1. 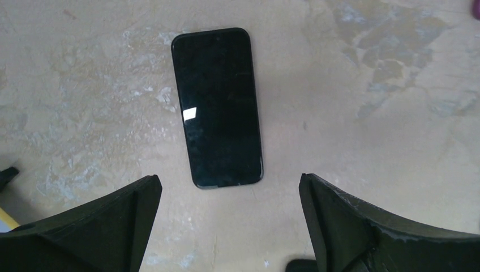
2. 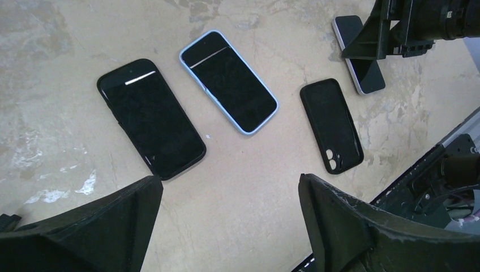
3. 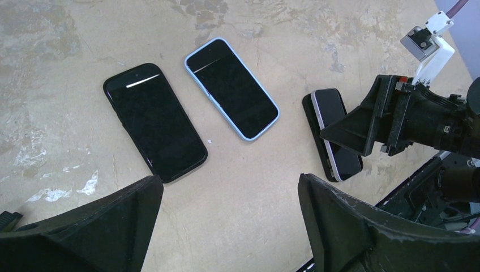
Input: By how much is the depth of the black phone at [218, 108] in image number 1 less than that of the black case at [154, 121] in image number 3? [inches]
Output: 3.3 in
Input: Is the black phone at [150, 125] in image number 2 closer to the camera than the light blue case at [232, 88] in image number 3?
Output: yes
